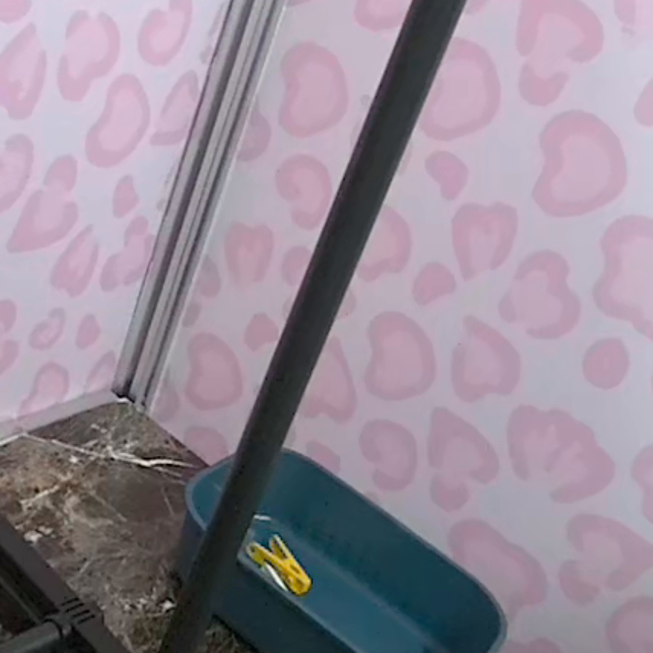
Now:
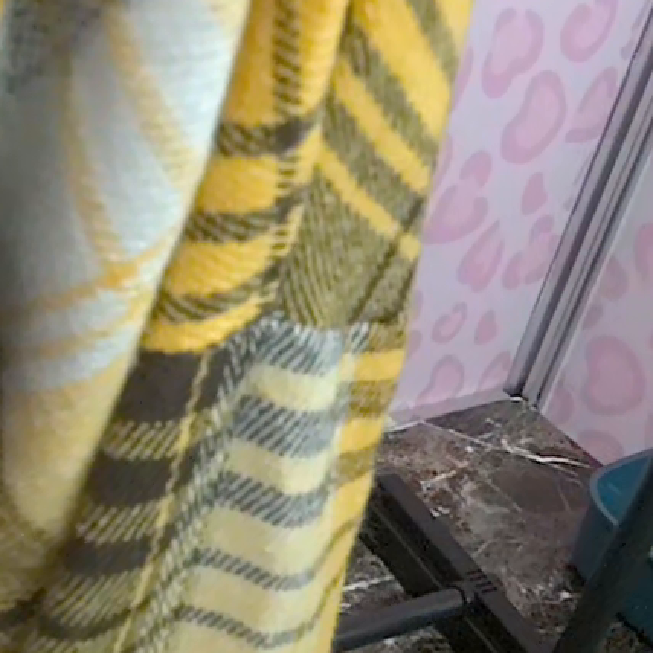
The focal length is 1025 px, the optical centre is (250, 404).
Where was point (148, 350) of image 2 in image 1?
out of view
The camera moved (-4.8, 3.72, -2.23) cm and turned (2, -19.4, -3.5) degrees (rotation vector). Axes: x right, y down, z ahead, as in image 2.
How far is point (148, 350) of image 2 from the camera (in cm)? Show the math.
Same point in image 1: out of view, so can't triangulate
Depth ≈ 11.0 cm
